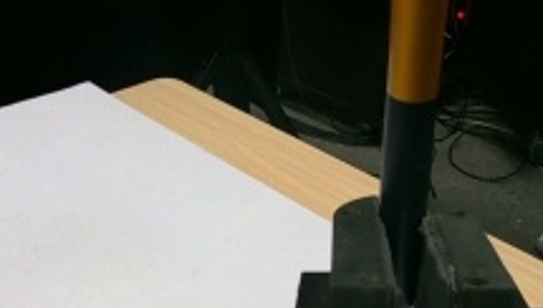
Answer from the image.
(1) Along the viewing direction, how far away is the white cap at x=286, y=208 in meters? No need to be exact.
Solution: no white cap visible
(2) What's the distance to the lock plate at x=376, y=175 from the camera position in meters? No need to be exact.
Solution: lock plate not visible
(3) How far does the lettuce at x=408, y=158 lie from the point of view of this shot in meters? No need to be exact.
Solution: no lettuce visible
(4) What's the camera's distance to the point at x=329, y=87 in meters? No need to be exact.
Solution: 1.67
